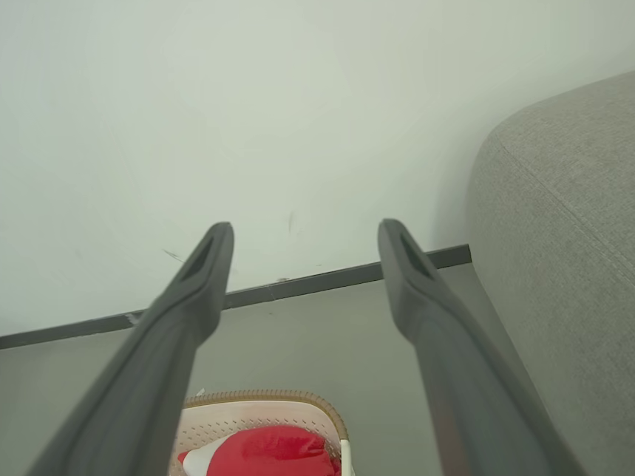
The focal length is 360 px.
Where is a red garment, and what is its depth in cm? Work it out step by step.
Location: (274, 456)
Opposite edges: (208, 456), (328, 456)
Apparent size = 328 - 208 = 120 px
Real size ≈ 14.1 cm
Distance = focal length × real size / apparent size = 360 × 14.1 / 120 = 42.3 cm
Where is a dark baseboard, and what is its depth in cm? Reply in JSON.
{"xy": [452, 256], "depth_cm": 66.6}
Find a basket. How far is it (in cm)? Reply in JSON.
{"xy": [218, 414], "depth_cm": 47.7}
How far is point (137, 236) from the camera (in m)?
0.707
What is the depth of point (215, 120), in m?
0.553
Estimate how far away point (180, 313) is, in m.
0.076
